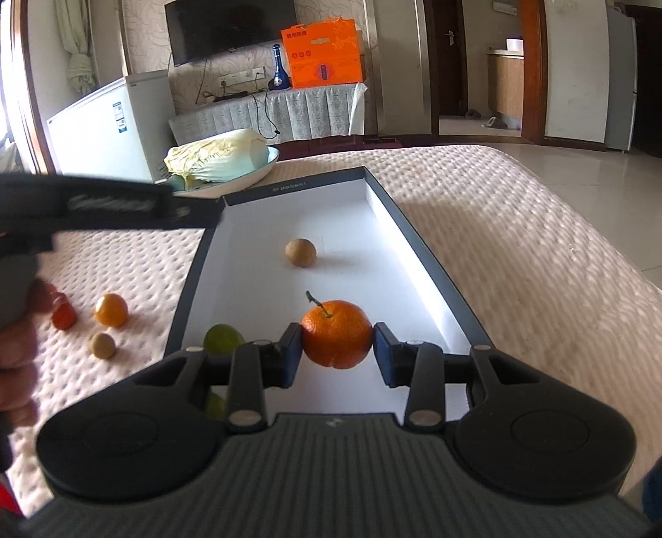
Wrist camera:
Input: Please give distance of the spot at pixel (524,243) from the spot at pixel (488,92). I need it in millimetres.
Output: around 3434 mm
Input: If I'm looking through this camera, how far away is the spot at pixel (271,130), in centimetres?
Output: around 164.9 cm
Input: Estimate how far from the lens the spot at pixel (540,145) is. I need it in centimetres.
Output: around 201.8 cm
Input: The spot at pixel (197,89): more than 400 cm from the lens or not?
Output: no
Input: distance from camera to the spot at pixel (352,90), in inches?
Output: around 58.9 in
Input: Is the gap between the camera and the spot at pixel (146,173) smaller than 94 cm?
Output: no
